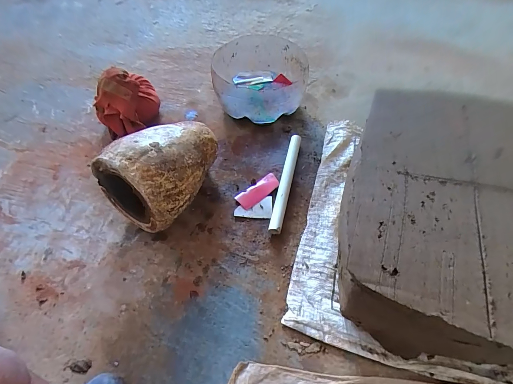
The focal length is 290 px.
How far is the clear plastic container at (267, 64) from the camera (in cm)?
79.8
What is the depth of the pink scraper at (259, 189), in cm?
66.6
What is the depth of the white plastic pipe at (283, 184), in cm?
66.6
